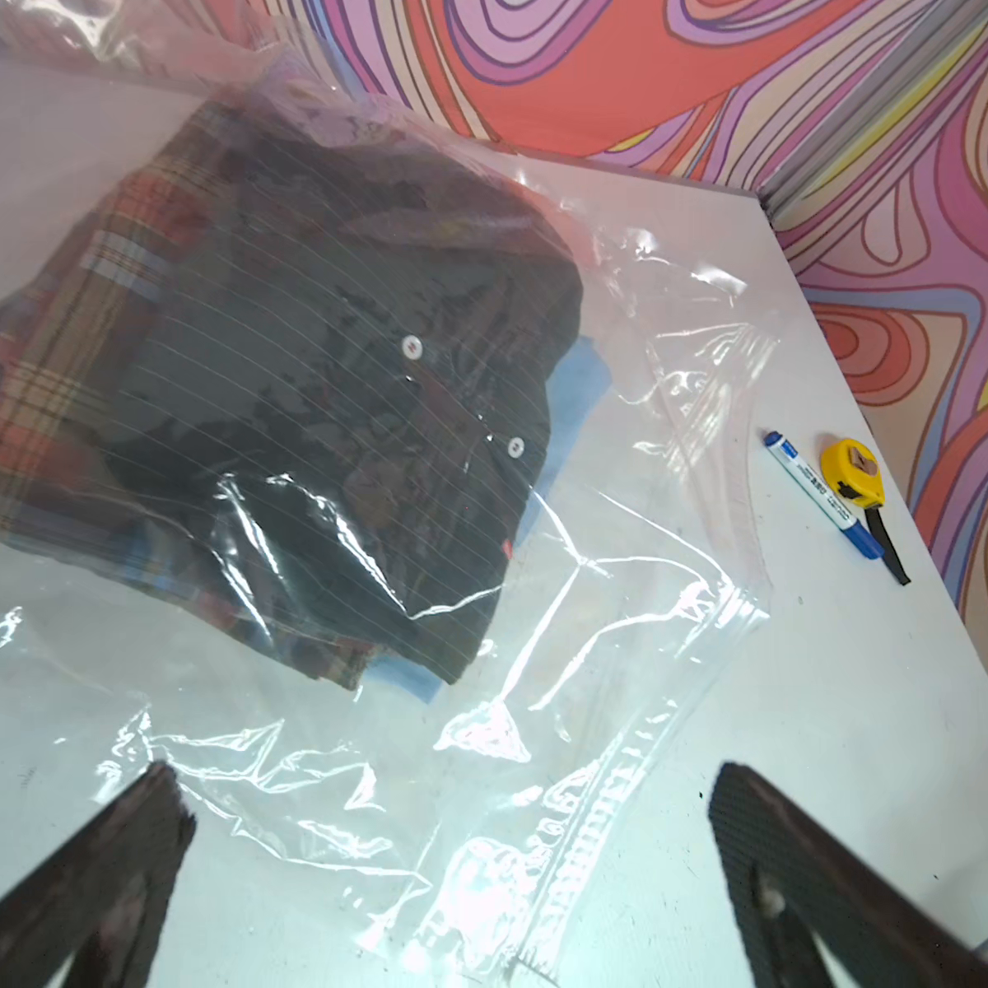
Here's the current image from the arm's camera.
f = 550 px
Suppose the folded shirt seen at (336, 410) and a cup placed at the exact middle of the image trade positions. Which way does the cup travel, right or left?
Left

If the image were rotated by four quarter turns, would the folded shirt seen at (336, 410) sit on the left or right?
Left

